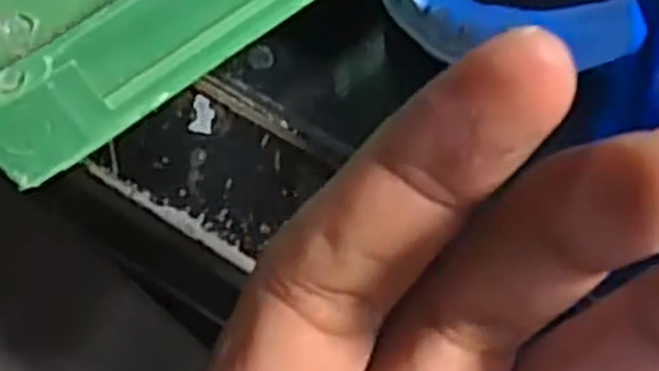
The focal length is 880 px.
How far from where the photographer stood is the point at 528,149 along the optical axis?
109mm

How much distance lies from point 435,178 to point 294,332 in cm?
2.9

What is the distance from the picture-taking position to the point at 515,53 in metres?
0.105

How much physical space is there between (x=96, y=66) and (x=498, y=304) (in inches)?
3.98

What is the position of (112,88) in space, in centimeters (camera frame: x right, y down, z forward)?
(-4.4, -2.0, 18.7)

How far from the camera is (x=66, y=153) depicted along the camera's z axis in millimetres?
188

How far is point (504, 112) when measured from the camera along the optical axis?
107mm

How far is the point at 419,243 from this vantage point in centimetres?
11.9

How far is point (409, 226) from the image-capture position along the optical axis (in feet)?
0.383

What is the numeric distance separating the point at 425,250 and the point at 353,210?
0.012 meters

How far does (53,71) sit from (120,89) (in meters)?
0.019

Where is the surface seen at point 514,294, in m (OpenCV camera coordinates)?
(0.025, 0.015, 0.119)

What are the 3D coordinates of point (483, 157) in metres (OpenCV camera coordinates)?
(0.020, -0.004, 0.109)

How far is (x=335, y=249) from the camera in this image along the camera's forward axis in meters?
0.119

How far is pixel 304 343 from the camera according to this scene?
0.122 m

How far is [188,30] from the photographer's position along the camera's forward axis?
192 millimetres
